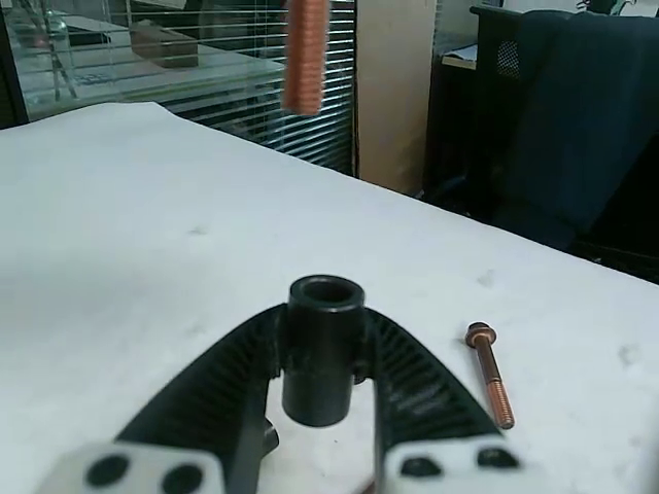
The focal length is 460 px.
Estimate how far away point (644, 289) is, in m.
0.387
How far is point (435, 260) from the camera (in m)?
0.401
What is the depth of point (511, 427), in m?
0.258
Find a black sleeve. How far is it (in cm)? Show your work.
Location: (324, 345)
Edges: (281, 352), (367, 349)
Size in pixels = √((367 - 281)² + (352 - 349)²) = 86 px
Physical size ≈ 2.1 cm
Distance from the camera = focal length × physical size / size in pixels = 460 × 2.1 / 86 = 11.2 cm
